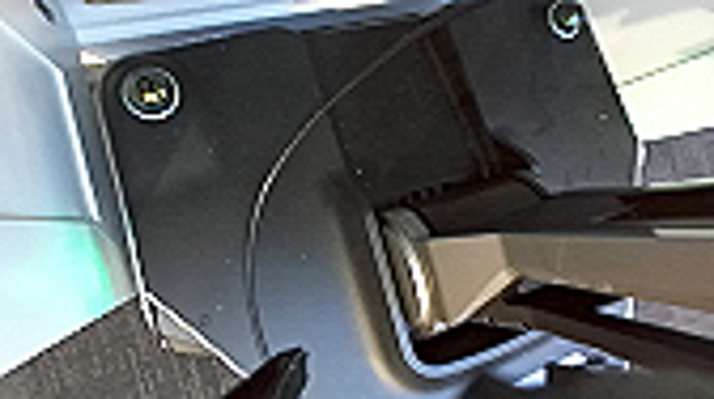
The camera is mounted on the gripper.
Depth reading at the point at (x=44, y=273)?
The point at (x=44, y=273) sits about 32.8 centimetres away.
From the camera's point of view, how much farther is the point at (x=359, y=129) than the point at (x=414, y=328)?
Depth difference is 9.5 centimetres.
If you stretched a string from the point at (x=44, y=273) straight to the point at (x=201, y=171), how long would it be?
Close to 16.0 centimetres.
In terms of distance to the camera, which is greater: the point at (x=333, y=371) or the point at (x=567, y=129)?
The point at (x=567, y=129) lies farther out.
